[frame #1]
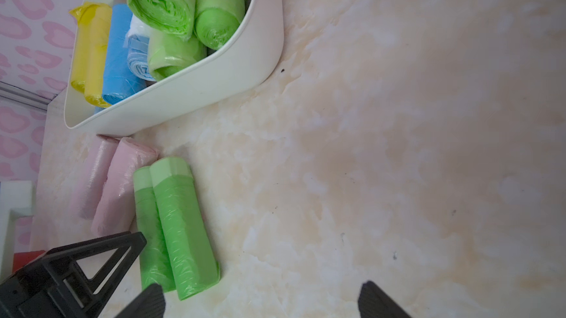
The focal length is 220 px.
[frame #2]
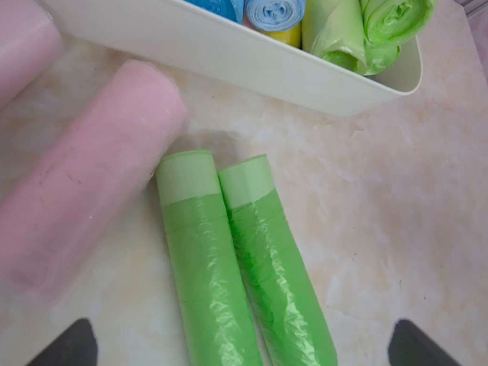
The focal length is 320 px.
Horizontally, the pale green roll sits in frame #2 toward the right.
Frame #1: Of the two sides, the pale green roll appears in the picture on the left.
